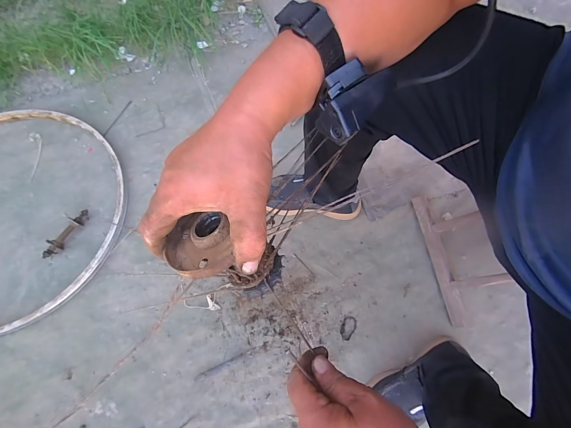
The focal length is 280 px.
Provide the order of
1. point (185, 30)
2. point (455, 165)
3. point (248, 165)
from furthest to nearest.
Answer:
point (185, 30), point (455, 165), point (248, 165)

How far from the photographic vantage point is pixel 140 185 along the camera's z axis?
746 mm

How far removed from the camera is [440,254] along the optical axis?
68.4cm

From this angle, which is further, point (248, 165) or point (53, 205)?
point (53, 205)

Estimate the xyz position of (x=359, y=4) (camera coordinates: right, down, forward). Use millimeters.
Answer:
(55, -155, 210)

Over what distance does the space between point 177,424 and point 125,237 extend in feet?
1.390

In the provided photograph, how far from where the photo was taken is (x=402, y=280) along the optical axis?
684 millimetres

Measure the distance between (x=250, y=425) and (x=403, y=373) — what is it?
326 mm

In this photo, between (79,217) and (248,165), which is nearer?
(248,165)

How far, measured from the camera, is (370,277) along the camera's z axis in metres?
0.690

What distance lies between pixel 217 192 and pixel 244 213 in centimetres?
2.7

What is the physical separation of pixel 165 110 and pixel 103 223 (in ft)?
1.204

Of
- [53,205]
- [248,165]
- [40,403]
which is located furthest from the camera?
[53,205]

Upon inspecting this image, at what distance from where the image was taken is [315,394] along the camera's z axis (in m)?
0.212

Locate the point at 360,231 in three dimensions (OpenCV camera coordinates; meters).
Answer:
(0.190, 0.045, 0.720)

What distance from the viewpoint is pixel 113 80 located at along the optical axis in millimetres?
869

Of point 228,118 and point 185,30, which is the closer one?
point 228,118

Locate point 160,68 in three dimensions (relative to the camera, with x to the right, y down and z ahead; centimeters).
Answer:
(-38.6, -44.8, 87.3)

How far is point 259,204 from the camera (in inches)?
7.97

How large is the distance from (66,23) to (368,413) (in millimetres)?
1259

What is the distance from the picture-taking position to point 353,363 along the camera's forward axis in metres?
0.619

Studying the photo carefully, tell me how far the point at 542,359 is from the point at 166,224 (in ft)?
1.293

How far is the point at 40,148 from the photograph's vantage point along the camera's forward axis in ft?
2.559
